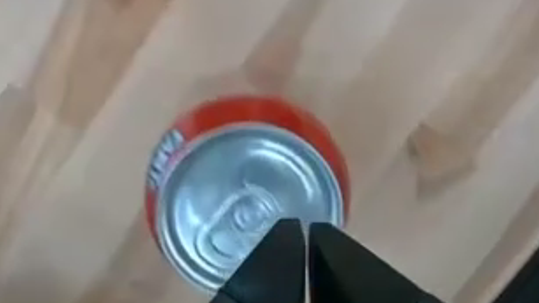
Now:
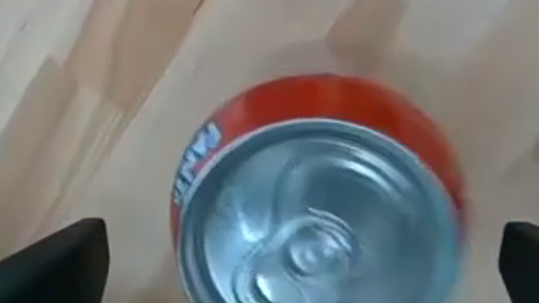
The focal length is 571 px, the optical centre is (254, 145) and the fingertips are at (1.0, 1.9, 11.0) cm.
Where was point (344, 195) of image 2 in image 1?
[269, 176]
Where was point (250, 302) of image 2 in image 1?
[206, 252]
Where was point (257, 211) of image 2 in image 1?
[209, 189]
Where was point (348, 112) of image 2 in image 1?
[268, 120]
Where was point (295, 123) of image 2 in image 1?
[233, 127]
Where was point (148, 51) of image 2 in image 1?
[97, 78]
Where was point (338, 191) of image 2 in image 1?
[264, 173]
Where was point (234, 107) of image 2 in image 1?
[186, 117]
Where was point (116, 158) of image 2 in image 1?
[70, 168]
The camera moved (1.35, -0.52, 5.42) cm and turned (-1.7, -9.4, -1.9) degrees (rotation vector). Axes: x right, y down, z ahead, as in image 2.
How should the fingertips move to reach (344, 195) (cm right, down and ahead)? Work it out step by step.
Match in image 1: (269, 176)
Lens distortion: small
Without the rotation = (269, 176) rotated by (1.7, 9.4, 1.9) degrees = (363, 161)
Parallax in y = 161 − 195 = -34 px
Pixels from centre = 161 − 145 = 16 px
Depth = (focal length × move down − pixels from centre × move ahead) ÷ parallax = (571 × (-0.52) − 16 × 5.42) ÷ (-34) = (-296.92 − 86.72) ÷ (-34) = -383.64 ÷ (-34) = 11.3 cm
Right of the camera = (x − centre x) × depth ÷ focal length = (344 − 254) × 11.3 ÷ 571 = 1.8 cm
Down from the camera = (y − centre y) × depth ÷ focal length = (195 − 145) × 11.3 ÷ 571 = 1.0 cm
From the fingertips = (right, down, depth) − fingertips = (1.8, 1.0, 11.3) − (1.0, 1.9, 11.0) = (0.8, -0.9, 0.3) cm
Between the fingers? maybe
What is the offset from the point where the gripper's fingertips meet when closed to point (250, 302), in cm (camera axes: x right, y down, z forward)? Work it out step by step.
Match in image 1: (206, 252)
Lens distortion: small
Without the rotation = (206, 252) rotated by (1.7, 9.4, 1.9) degrees = (297, 234)
Parallax in y = 234 − 302 = -68 px
Pixels from centre = 234 − 145 = 89 px
Depth = (focal length × move down − pixels from centre × move ahead) ÷ parallax = (571 × (-0.52) − 89 × 5.42) ÷ (-68) = (-296.92 − 482.38) ÷ (-68) = -779.3 ÷ (-68) = 11.5 cm
Right of the camera = (x − centre x) × depth ÷ focal length = (250 − 254) × 11.5 ÷ 571 = -0.1 cm
Down from the camera = (y − centre y) × depth ÷ focal length = (302 − 145) × 11.5 ÷ 571 = 3.2 cm
From the fingertips = (right, down, depth) − fingertips = (-0.1, 3.2, 11.5) − (1.0, 1.9, 11.0) = (-1.1, 1.3, 0.5) cm
Between the fingers? maybe
